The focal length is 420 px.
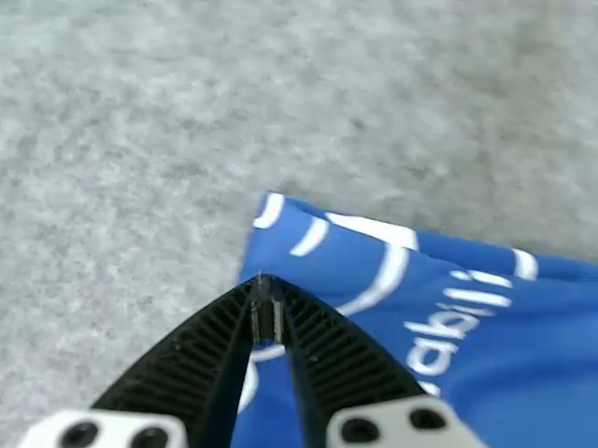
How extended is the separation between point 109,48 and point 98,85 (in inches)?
0.45

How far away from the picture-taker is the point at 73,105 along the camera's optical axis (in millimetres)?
128

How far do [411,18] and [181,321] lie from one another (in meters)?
0.122

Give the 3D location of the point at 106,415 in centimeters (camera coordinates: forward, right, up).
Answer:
(7.4, -3.2, -3.4)

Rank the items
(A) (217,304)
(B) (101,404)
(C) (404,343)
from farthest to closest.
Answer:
1. (C) (404,343)
2. (A) (217,304)
3. (B) (101,404)

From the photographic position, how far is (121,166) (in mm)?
132

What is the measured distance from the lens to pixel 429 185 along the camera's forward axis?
0.465 feet

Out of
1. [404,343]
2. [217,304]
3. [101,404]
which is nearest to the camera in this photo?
[101,404]

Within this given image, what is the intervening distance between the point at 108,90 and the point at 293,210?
67mm

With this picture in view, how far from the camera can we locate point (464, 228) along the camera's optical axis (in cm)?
14.5

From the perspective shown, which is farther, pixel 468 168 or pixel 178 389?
pixel 468 168

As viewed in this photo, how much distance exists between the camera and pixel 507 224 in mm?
146

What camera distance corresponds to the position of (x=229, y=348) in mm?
97

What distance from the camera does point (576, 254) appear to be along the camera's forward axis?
15.0 cm

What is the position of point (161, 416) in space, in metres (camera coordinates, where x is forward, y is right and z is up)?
(0.076, -0.023, -0.035)

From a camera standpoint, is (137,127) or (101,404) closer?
(101,404)

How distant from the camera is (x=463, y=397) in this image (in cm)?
14.5

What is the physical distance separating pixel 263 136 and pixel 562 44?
0.336 feet

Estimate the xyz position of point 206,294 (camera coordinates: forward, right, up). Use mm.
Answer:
(141, -27, -25)

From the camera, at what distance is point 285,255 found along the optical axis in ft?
0.442

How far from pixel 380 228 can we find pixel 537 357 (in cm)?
7.0

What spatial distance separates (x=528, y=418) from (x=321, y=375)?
0.101 metres

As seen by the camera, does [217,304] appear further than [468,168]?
No
